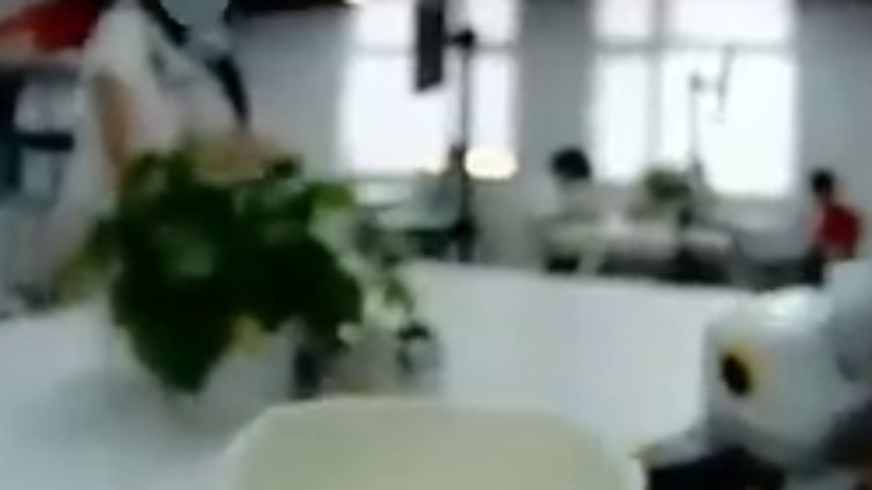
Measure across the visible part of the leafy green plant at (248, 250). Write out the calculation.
True size ≈ 30.3 cm
Opposite edges: (105, 291), (368, 217)
Apparent size = √((368 - 105)² + (291 - 217)²) = 273 px
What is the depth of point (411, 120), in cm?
607.1
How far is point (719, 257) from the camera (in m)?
2.93
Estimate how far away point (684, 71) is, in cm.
517.4
